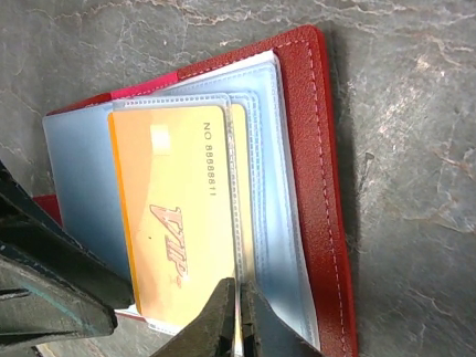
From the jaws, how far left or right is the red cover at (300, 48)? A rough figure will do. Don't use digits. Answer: Two centimetres right
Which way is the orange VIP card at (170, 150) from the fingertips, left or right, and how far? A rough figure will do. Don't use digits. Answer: Two centimetres left
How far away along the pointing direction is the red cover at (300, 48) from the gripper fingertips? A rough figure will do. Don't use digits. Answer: Four centimetres
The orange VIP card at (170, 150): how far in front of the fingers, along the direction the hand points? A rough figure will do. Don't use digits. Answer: Four centimetres
